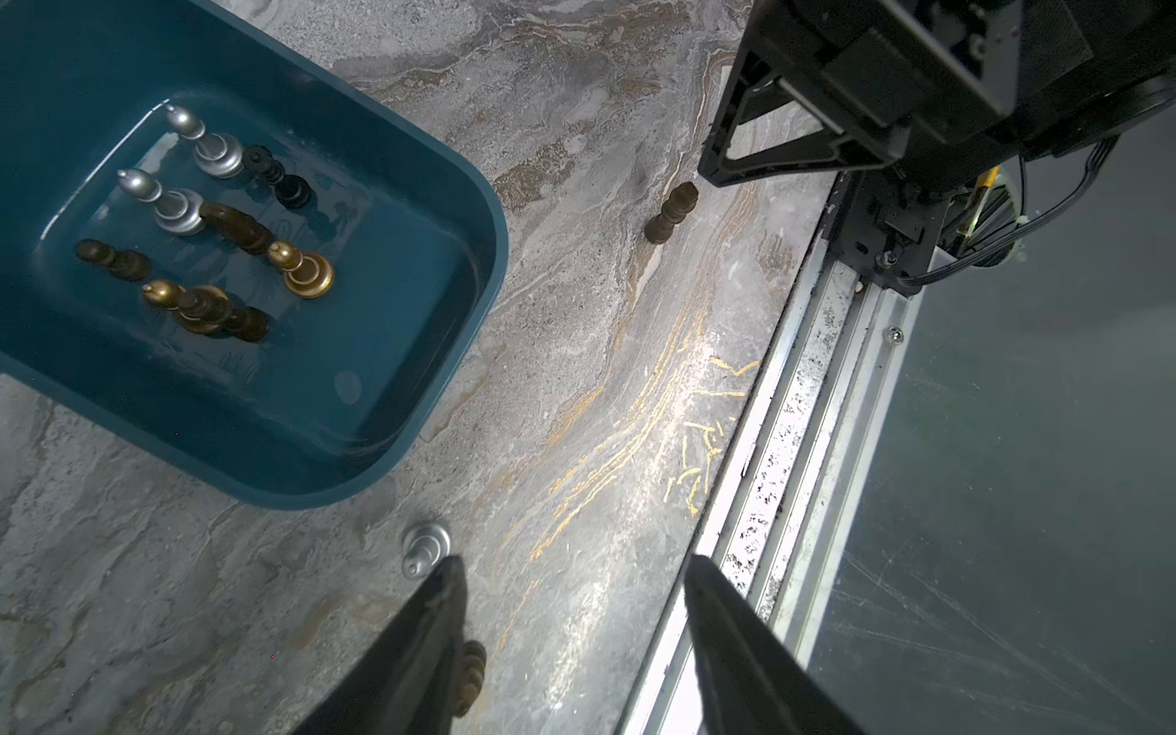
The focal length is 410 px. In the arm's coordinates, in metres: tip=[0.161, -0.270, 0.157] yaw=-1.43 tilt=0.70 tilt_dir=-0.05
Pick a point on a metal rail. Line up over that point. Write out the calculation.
Metal rail: at (794, 412)
Where the gripper would land: (540, 497)
Error right in the picture: about 0.164 m
Error up in the picture: about 0.046 m
Picture right, in the arm's axes = (cos(yaw), sin(yaw)) = (cos(-1.43), sin(-1.43)) = (0.140, -0.990)
Picture up, in the arm's axes = (-sin(yaw), cos(yaw)) = (0.990, 0.140)
Move = error right * picture right + error up * picture up = 0.164 * (0.140, -0.990) + 0.046 * (0.990, 0.140) = (0.069, -0.156) m
New position = tip + move = (0.161, -0.270) + (0.069, -0.156) = (0.230, -0.426) m
Distance to move = sqrt(0.069^2 + (-0.156)^2) = 0.171 m
Lined up to begin with (within 0.02 m)? 0.171 >= 0.02, so no
